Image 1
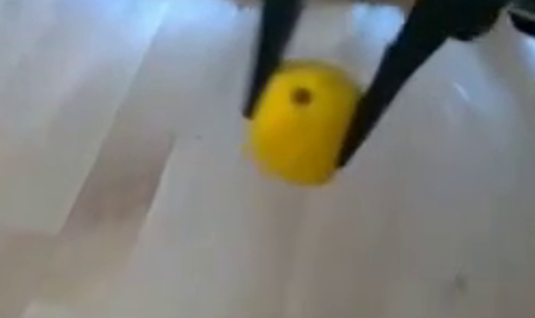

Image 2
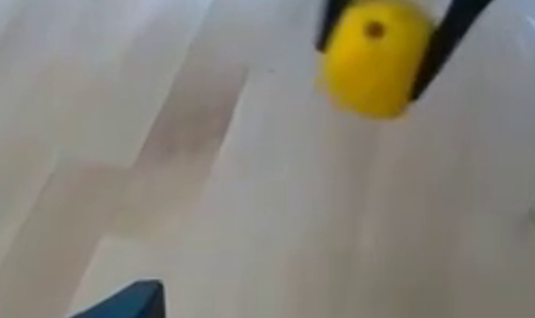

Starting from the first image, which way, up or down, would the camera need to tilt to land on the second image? down
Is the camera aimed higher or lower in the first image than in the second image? higher
